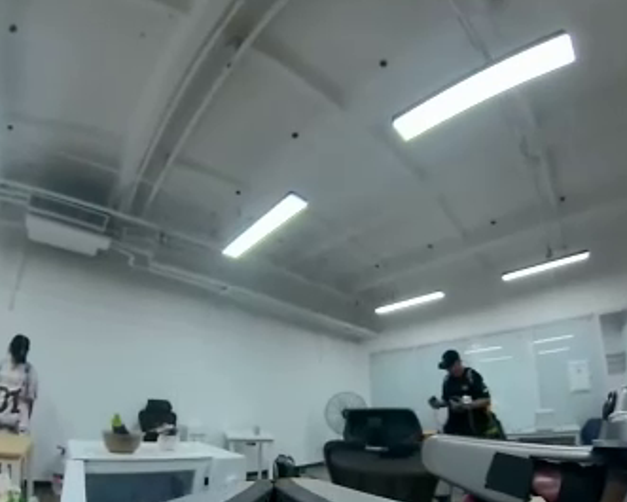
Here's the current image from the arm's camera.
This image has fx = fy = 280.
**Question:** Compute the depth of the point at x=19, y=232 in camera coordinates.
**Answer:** 262 cm

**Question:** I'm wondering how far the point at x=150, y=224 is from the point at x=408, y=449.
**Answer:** 308 cm

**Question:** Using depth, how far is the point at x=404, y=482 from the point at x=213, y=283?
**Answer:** 339 cm

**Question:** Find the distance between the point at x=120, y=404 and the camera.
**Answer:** 263 cm

